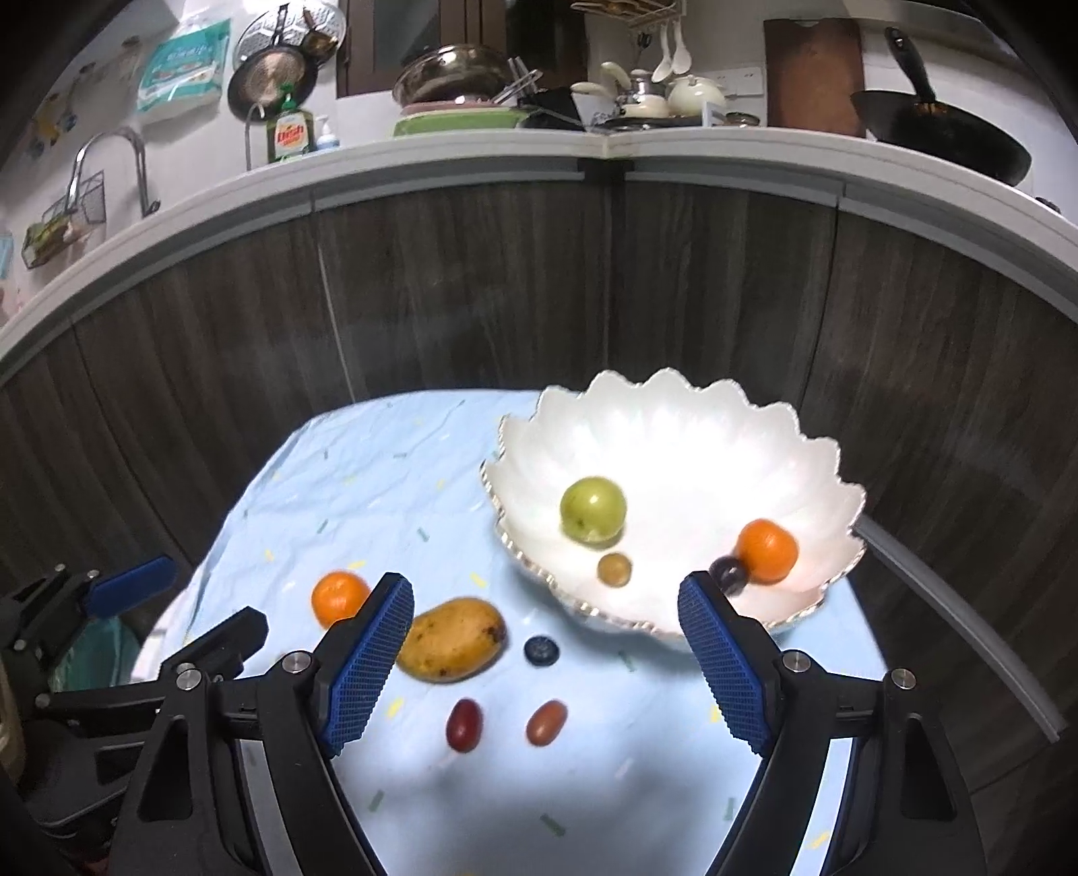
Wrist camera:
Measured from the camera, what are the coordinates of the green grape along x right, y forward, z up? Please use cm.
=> (3.3, 28.2, -3.0)
